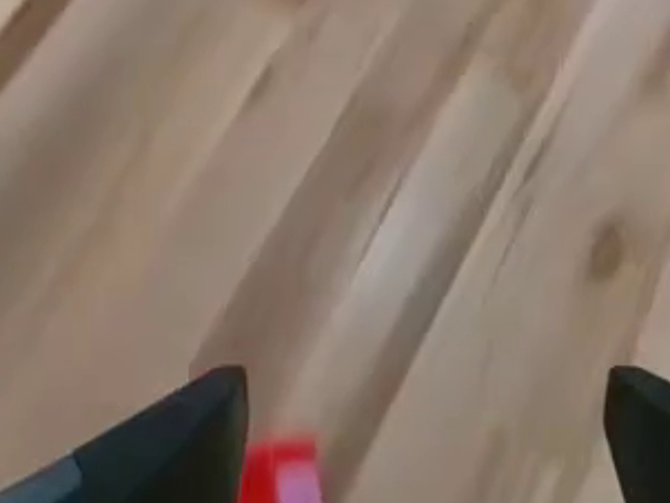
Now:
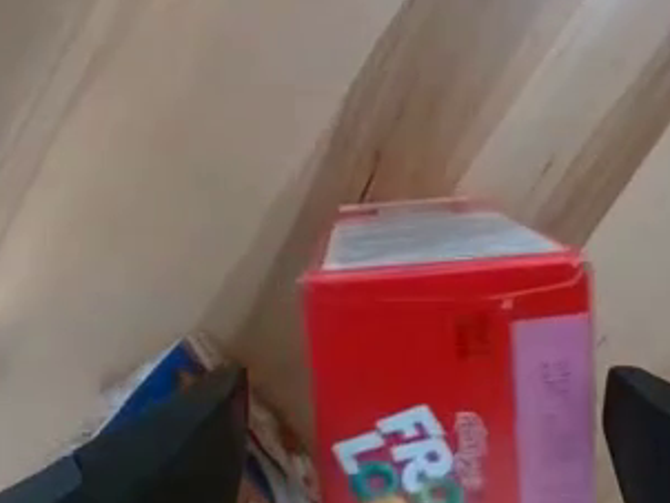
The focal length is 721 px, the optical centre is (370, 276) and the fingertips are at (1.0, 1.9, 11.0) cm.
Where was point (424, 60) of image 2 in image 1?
[246, 334]
